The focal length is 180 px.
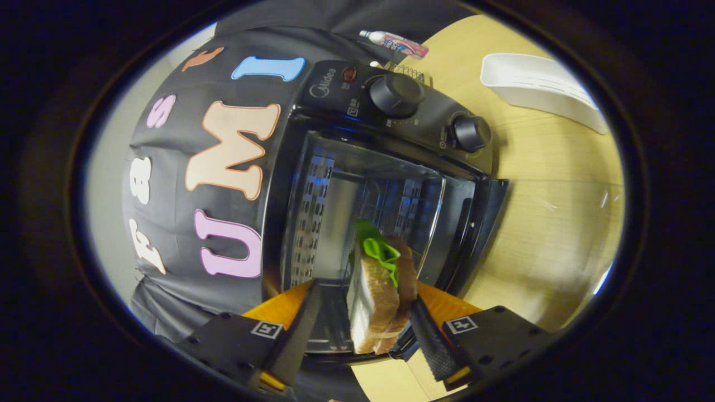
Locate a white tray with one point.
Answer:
[537, 89]

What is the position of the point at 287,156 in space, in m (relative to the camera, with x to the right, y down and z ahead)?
(-0.042, -0.034, 0.094)

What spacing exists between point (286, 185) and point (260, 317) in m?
0.088

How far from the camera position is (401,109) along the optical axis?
0.293 ft

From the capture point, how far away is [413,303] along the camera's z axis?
0.098 meters

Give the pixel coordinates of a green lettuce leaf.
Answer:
(379, 251)

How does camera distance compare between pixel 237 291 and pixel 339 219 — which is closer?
pixel 339 219

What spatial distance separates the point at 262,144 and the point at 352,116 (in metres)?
0.565

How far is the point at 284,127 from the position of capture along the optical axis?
0.091 m

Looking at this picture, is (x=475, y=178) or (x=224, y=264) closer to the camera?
(x=475, y=178)

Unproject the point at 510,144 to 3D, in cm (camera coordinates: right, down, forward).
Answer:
(15.8, -7.8, 13.4)

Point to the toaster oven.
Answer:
(391, 168)

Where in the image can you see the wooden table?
(558,195)

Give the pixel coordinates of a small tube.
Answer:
(394,43)

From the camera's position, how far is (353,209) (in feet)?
1.124

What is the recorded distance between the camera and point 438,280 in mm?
166

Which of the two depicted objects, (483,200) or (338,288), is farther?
(338,288)

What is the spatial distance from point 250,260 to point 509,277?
0.715 meters

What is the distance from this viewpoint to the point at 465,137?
10.5cm

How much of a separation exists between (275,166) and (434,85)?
1.188ft

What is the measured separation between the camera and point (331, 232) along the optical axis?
341 millimetres

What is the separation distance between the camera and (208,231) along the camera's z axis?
492 millimetres

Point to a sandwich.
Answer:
[379, 296]
